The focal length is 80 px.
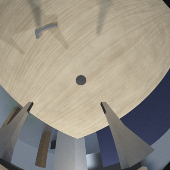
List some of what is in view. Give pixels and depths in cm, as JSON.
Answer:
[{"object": "hex key", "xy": [44, 29], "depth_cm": 10.4}, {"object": "coin", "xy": [80, 80], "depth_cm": 17.1}]

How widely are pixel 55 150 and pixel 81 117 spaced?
1264 millimetres

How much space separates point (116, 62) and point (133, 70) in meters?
0.068

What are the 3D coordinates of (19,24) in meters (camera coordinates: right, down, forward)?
(-0.146, -0.143, 0.083)

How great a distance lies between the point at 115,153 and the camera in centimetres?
32.6

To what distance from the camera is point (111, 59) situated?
16.0 cm

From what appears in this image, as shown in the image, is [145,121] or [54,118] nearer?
[54,118]

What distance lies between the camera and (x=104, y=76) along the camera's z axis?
0.582 feet

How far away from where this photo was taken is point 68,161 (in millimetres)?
628

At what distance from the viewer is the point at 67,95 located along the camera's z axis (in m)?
0.187

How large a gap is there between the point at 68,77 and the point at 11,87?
18.9 cm

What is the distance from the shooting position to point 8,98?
0.952 metres

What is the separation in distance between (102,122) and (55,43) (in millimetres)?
301

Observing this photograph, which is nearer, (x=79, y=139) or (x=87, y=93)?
(x=87, y=93)

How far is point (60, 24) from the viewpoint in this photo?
111 mm

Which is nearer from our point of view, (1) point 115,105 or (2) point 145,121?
(1) point 115,105

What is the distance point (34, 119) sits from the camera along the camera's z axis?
4.154ft

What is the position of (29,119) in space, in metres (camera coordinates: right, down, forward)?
(-1.230, 0.805, 1.266)
